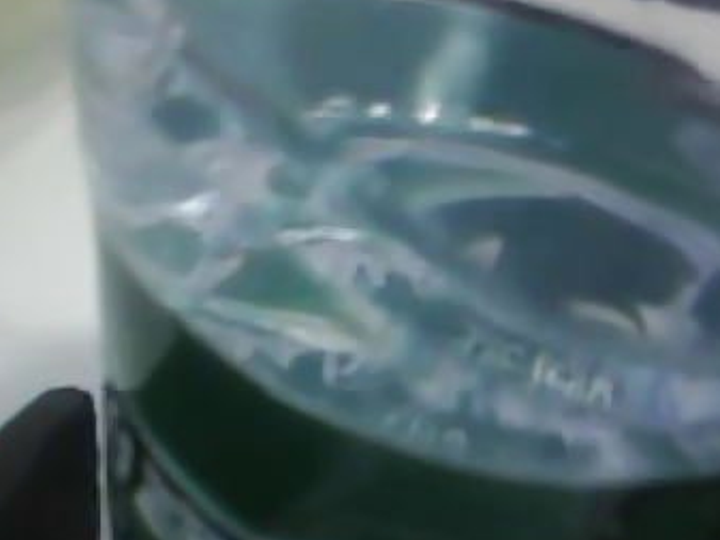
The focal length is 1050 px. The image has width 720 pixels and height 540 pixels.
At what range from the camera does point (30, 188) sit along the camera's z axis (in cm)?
17.7

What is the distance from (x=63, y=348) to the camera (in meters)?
0.16

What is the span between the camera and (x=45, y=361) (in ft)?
0.51

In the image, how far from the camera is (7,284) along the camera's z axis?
0.16 meters

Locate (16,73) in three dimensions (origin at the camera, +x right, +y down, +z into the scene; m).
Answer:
(-0.065, -0.037, 0.196)

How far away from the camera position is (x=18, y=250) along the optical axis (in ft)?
0.55

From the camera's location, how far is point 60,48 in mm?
203

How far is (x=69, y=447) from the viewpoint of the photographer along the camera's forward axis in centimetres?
11.0

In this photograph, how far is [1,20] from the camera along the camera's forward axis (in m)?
0.19

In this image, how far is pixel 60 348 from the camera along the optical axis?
0.512 feet
